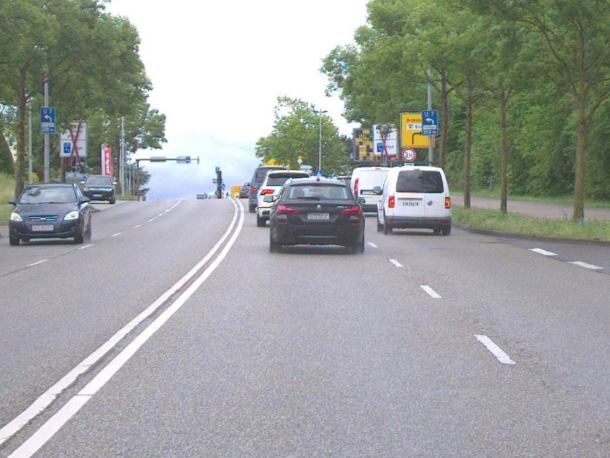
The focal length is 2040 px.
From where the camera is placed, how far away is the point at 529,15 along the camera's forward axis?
1828 inches

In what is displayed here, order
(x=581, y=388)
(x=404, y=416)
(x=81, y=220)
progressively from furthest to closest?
(x=81, y=220) → (x=581, y=388) → (x=404, y=416)

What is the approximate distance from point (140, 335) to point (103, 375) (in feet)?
12.5

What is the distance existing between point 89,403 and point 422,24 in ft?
171

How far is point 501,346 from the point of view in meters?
17.9

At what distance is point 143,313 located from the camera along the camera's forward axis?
71.6 ft

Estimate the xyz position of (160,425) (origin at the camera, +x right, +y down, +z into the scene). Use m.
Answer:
(-0.88, 1.18, 12.38)

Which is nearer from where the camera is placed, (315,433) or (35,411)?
(315,433)

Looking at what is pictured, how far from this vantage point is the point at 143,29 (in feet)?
246

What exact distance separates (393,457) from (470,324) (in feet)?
30.5

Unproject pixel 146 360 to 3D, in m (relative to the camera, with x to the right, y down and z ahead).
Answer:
(-1.27, 1.04, 16.34)

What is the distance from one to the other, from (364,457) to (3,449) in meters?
1.97

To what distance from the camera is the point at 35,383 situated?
15.0 metres

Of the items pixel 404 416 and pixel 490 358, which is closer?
pixel 404 416

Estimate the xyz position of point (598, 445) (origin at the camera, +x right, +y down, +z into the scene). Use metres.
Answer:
(1.65, 1.21, 11.42)

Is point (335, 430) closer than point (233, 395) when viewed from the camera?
Yes

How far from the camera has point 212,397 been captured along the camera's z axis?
1368 cm

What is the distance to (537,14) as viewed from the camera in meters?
46.6

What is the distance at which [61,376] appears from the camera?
15.3 metres

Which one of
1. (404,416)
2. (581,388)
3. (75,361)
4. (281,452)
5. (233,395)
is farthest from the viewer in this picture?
(75,361)

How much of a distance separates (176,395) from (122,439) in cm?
223

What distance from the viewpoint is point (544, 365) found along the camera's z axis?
53.1 ft

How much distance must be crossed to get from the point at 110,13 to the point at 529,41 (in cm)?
3206
